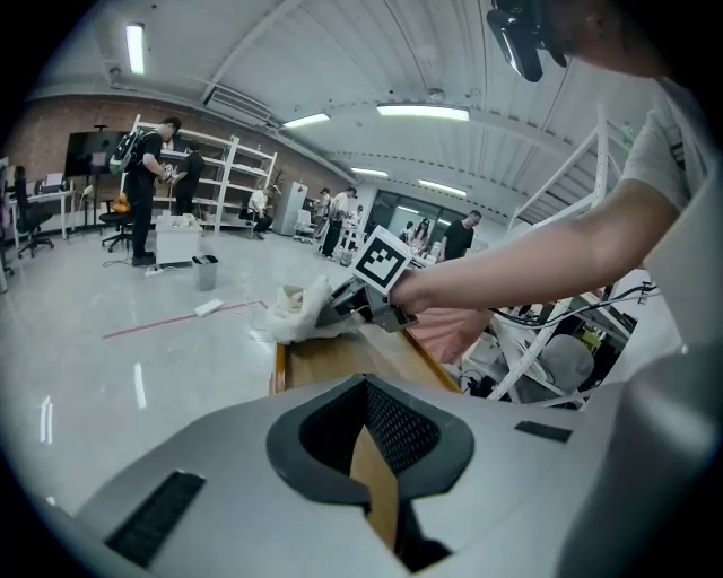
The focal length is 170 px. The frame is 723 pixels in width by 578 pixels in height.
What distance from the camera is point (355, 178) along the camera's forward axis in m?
5.273

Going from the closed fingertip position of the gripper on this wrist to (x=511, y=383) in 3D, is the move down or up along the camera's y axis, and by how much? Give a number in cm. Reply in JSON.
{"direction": "down", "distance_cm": 36.4}

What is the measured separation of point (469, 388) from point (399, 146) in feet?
14.133

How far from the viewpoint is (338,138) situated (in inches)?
130.77

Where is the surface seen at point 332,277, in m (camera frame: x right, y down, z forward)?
(-0.469, -0.229, 2.742)

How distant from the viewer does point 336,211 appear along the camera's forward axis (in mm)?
3150

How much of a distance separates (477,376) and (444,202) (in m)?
4.937

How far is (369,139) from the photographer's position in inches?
119.88

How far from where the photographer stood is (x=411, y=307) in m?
0.270

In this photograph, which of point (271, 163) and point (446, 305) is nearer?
point (446, 305)

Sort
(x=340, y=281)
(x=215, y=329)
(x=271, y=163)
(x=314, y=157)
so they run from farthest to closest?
(x=314, y=157) > (x=271, y=163) > (x=340, y=281) > (x=215, y=329)

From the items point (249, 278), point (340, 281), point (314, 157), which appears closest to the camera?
point (249, 278)

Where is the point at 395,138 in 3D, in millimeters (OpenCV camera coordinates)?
(690, -3077, 2716)

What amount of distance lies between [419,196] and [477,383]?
17.075 ft

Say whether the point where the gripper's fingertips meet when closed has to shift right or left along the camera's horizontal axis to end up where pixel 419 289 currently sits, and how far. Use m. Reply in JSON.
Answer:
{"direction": "right", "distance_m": 0.079}

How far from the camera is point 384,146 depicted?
10.425 feet

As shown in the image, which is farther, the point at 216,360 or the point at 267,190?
the point at 267,190

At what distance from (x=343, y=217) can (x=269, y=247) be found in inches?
62.40

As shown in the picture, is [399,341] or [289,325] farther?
[399,341]

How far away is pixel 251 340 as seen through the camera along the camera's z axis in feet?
3.292

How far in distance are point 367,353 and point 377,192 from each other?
588.1 centimetres

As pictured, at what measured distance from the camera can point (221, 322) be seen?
1.020 metres

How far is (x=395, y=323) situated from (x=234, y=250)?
9.865 feet

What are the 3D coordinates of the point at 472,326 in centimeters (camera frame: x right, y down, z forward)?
(64.5, 20.7, 88.0)

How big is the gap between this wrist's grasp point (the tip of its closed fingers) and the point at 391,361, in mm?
230

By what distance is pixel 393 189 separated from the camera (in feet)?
16.074

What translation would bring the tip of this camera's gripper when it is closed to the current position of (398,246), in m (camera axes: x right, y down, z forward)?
(0.040, -0.112, 0.108)
